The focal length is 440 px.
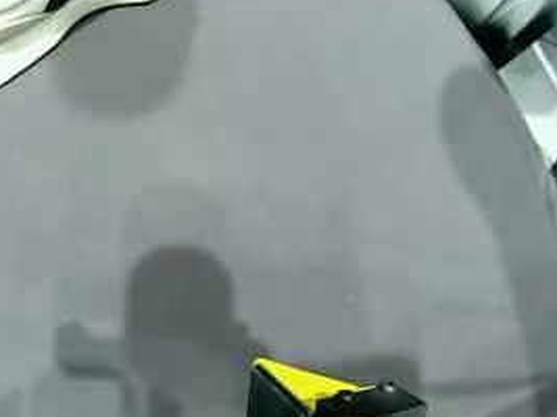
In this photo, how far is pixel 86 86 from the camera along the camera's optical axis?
0.998 feet

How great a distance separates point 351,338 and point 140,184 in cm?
19.4

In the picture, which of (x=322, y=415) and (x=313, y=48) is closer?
(x=322, y=415)

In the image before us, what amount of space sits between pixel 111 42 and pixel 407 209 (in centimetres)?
27.7

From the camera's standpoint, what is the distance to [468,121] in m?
0.412

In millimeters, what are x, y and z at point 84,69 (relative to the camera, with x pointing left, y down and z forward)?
(145, -110, 307)

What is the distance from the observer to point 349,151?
358 mm

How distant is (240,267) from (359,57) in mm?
220

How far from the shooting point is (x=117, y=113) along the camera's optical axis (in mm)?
306

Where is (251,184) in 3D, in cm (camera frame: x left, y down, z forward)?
(2.0, -1.7, 32.5)

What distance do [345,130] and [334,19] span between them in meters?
0.114

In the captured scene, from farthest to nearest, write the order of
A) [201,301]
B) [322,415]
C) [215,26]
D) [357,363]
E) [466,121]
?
[466,121], [215,26], [357,363], [201,301], [322,415]

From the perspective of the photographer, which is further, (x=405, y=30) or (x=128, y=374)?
(x=405, y=30)

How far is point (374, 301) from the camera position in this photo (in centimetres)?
33.5

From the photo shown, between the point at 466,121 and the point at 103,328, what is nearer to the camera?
the point at 103,328

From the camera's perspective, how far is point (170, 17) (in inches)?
13.41

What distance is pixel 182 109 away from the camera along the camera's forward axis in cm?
32.3

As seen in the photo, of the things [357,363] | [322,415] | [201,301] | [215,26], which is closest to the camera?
[322,415]

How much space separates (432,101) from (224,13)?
0.210 m

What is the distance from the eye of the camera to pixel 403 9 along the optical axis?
42.6cm

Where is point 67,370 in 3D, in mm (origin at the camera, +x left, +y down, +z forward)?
(133, 110, 255)

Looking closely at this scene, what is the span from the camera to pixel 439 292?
1.169 feet

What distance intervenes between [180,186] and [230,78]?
0.100m
